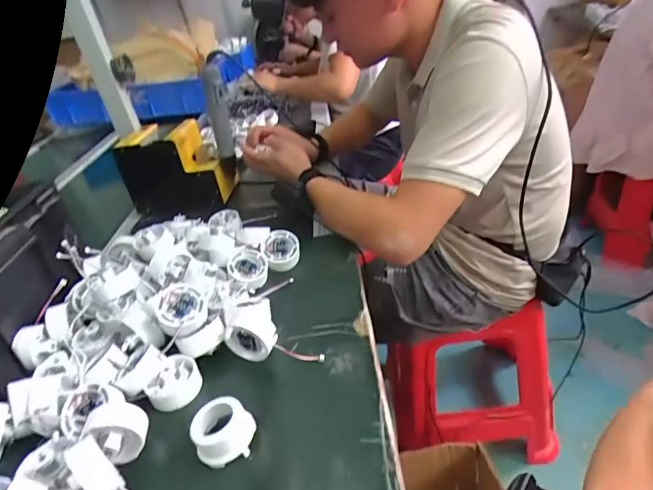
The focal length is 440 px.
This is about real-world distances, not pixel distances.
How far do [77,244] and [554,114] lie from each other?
73.8 cm

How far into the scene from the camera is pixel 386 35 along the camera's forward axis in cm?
64.8

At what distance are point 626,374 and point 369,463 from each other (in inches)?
44.87

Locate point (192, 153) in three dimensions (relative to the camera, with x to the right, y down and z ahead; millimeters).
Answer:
(-253, -173, 830)

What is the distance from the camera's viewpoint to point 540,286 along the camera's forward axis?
32.16 inches

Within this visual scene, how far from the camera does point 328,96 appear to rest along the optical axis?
139.9 cm

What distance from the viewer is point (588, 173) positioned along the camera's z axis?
58.91 inches

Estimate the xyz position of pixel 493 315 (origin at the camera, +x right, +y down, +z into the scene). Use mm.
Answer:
(310, 131, 816)

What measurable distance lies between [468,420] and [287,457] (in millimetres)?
729

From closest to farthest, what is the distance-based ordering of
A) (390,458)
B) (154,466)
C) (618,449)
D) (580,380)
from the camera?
(618,449), (390,458), (154,466), (580,380)

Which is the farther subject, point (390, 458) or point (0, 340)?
point (0, 340)

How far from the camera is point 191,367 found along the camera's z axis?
0.475 m

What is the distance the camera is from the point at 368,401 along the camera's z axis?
40.7 centimetres

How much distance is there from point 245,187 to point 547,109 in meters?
0.563

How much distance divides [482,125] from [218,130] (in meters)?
0.456

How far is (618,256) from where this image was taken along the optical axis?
1.487m

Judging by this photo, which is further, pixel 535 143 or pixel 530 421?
pixel 530 421

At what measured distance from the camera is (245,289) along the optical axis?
1.851 ft

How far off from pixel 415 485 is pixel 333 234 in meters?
0.580

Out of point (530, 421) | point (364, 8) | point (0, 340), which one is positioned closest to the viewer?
point (0, 340)

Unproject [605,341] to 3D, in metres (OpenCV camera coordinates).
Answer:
(0.790, 0.274, 1.243)

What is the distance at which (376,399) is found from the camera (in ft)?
1.334

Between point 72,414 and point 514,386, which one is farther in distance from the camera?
point 514,386
